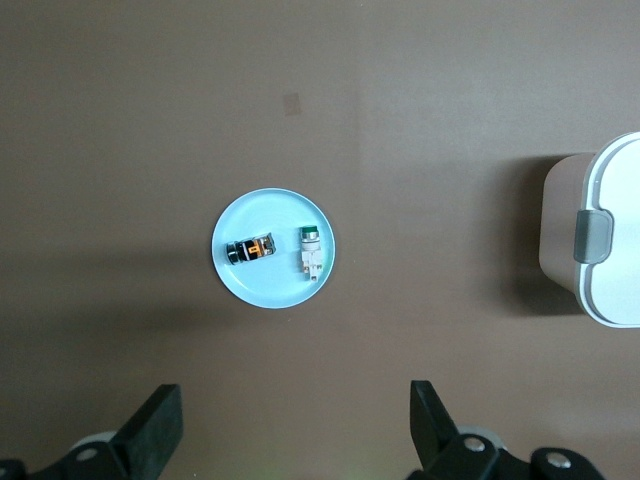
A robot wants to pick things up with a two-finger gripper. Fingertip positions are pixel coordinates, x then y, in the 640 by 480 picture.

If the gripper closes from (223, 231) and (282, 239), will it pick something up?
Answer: No

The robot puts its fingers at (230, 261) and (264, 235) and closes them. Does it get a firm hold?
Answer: No

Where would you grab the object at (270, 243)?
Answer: [[247, 231], [256, 262]]

